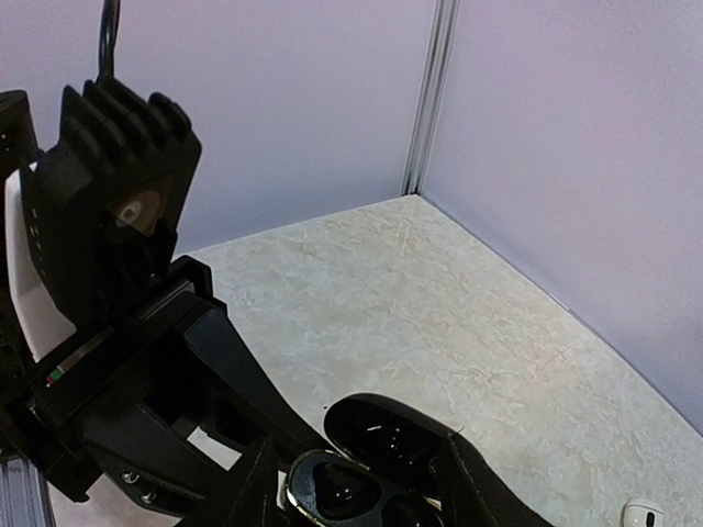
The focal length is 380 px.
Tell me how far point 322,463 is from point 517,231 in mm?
592

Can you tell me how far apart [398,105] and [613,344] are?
22.10 inches

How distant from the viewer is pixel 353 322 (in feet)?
1.524

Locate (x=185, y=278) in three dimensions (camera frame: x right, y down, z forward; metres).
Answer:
(-0.068, 0.007, 0.141)

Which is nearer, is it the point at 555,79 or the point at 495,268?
the point at 555,79

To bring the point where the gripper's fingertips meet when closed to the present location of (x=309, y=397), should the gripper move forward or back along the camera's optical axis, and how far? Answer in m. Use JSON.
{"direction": "forward", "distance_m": 0.280}

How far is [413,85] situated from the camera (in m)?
0.652

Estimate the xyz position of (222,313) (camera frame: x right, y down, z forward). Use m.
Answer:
(-0.046, 0.018, 0.127)

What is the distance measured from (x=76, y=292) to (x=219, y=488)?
5.3 cm

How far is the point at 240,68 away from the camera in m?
0.467

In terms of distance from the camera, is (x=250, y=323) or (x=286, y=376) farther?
(x=250, y=323)

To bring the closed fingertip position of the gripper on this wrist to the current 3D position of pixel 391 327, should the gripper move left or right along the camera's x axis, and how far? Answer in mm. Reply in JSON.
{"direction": "right", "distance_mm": 47}

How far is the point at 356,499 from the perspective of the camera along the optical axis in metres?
0.085

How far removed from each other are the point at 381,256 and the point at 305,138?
233mm

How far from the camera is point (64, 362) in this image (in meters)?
0.094

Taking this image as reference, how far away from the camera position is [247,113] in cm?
51.7

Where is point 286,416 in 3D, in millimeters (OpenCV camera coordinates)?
(-21, 49, 110)

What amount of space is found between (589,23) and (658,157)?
207 millimetres

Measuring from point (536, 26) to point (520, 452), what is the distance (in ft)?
1.898

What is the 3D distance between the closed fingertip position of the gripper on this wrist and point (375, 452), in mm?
9

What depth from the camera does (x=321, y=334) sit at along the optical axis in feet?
1.460

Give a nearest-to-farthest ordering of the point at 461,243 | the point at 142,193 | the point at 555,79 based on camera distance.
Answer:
the point at 142,193, the point at 555,79, the point at 461,243

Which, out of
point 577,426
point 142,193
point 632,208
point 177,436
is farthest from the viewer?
point 632,208

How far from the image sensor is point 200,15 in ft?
1.274

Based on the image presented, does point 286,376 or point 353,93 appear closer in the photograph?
point 286,376

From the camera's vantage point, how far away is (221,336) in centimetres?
12.0

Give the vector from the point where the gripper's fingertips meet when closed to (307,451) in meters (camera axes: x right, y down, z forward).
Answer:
(-0.015, 0.006, 0.012)
